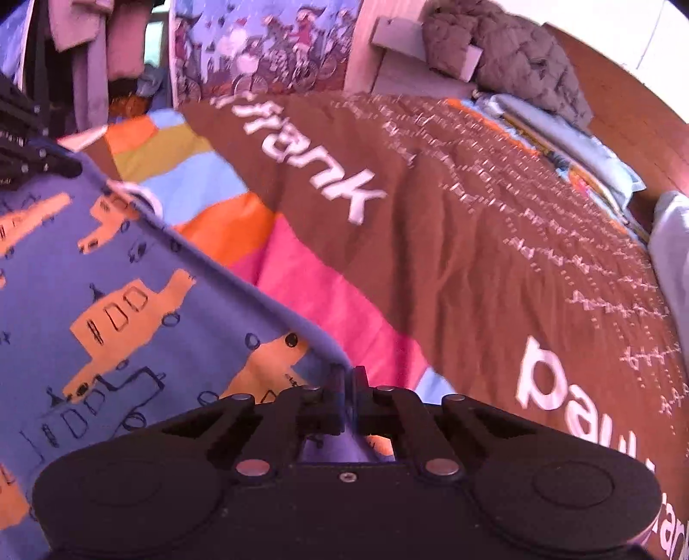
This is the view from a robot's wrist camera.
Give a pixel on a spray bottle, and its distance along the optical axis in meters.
No spray bottle in view, so I can't say.

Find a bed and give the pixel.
(452,241)

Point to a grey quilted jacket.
(516,56)

